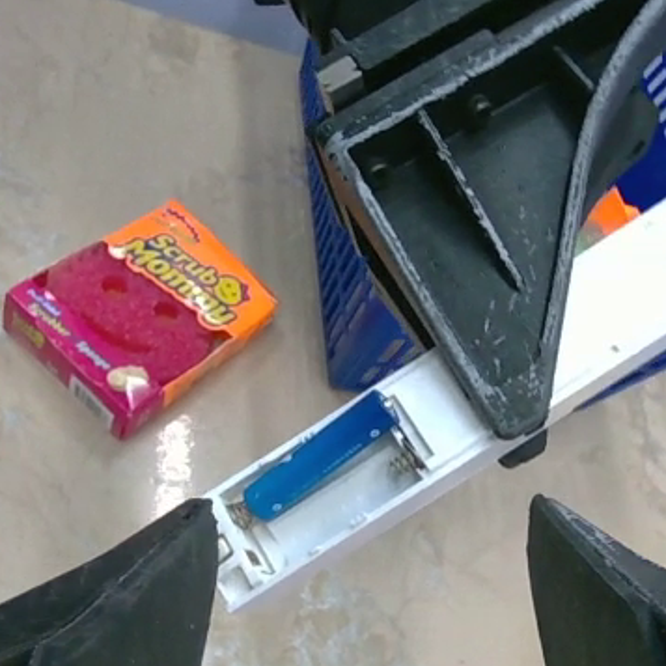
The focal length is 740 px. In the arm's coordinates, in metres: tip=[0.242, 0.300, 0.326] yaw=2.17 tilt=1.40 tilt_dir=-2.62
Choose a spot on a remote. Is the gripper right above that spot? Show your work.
Remote: pixel (374, 517)
Going straight down, the gripper lands at: (312, 565)
Gap right in the picture ≈ 0.011 m
Gap up in the picture ≈ 0.008 m
Picture right, in the arm's axes = (cos(yaw), sin(yaw)) = (cos(2.17), sin(2.17)) = (-0.564, 0.826)
Picture up, in the arm's axes = (-sin(yaw), cos(yaw)) = (-0.826, -0.564)
Move = gap right · picture right + gap up · picture up = 0.011 · (-0.564, 0.826) + 0.008 · (-0.826, -0.564) = (-0.013, 0.005) m
Goal = tip + move = (0.242, 0.300) + (-0.013, 0.005) = (0.229, 0.305) m
Distance to move = √((-0.013)² + 0.005²) = 0.014 m
Lined up (within 0.02 m)? 0.014 < 0.02, so yes
